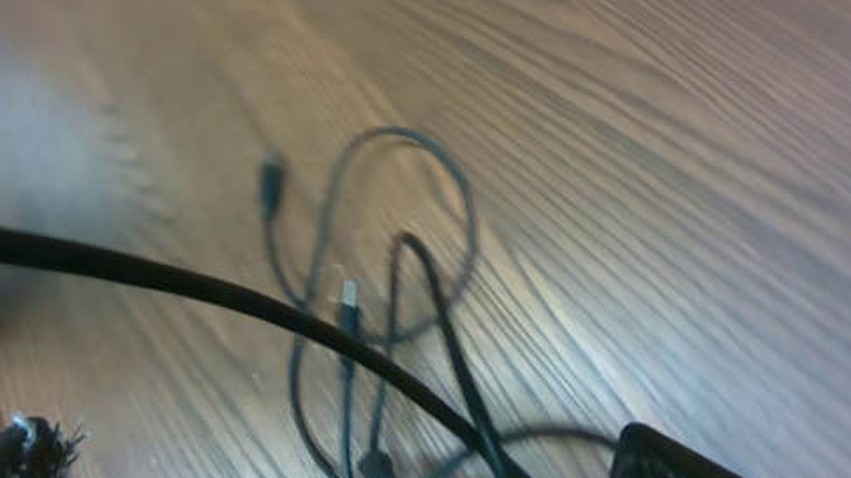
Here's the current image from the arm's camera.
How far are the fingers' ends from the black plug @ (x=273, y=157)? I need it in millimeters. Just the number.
306

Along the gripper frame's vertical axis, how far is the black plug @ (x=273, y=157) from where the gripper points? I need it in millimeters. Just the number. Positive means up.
-38

